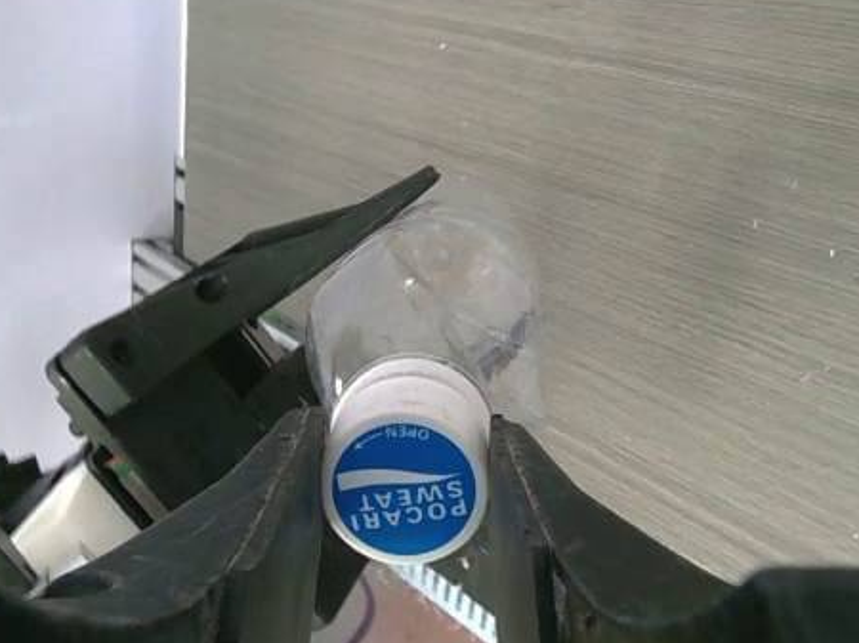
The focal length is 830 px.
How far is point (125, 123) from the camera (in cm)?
71.1
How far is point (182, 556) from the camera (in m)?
0.084
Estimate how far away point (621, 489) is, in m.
0.443
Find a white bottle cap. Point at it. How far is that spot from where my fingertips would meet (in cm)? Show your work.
Where the fingertips would meet: at (405, 437), depth ≈ 14.9 cm
White bottle cap: at (409, 426), depth ≈ 13.6 cm
Ahead = object depth - fingertip depth = 13.6 - 14.9 = -1.3 cm
Right of the fingertips ≈ 0.1 cm
Down from the fingertips ≈ -0.3 cm
Total distance = √(ahead² + right² + down²) = √((-1.3)² + 0.1² + (-0.3)²) = 1.3 cm
